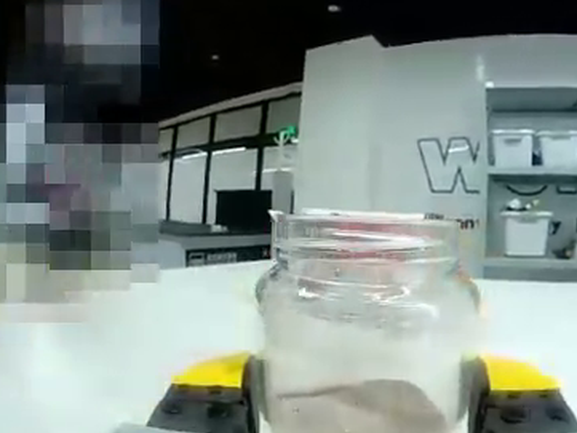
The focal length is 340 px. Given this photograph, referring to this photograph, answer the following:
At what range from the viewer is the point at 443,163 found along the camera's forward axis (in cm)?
246.9

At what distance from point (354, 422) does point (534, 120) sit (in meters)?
2.737

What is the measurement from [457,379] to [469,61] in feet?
9.804

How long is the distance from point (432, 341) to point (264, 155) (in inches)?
167.58

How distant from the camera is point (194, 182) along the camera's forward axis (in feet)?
16.531

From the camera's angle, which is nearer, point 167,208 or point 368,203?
point 368,203

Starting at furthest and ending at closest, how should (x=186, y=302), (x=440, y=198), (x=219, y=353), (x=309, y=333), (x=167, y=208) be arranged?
(x=167, y=208), (x=440, y=198), (x=186, y=302), (x=219, y=353), (x=309, y=333)

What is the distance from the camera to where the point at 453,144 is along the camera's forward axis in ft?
7.937

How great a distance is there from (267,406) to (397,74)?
3084 mm

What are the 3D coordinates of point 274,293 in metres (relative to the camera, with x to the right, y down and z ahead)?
(-0.005, 0.022, 0.098)

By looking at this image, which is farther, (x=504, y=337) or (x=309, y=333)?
(x=504, y=337)

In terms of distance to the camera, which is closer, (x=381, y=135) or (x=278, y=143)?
(x=381, y=135)

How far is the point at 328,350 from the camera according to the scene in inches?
3.23

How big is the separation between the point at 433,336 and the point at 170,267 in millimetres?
2543

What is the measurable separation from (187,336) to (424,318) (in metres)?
0.419

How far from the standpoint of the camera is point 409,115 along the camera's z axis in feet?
8.658

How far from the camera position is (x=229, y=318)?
52.6 cm

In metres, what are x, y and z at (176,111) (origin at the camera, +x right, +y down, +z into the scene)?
(-1.832, -1.610, 4.994)

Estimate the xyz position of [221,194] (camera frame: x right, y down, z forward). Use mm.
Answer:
(-882, -280, 4362)

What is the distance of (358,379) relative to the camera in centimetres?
7.8

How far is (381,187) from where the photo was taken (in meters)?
2.786

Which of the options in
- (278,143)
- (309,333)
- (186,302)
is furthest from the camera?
(278,143)

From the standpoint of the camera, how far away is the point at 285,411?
0.090m
